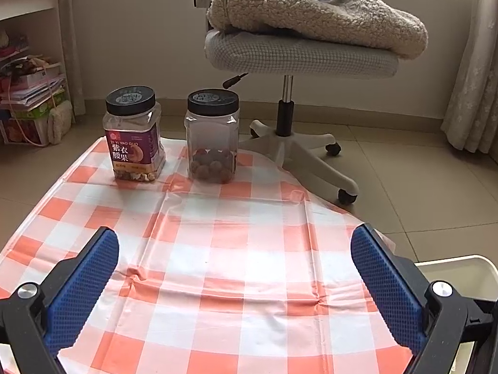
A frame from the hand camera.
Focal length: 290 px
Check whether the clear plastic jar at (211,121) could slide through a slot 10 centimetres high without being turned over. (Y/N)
N

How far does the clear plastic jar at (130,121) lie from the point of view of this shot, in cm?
About 48.2 centimetres from the camera.

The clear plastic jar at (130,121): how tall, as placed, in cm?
I'd say 16.3 centimetres.

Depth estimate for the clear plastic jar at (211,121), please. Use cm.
Roughly 49.6 centimetres from the viewpoint.

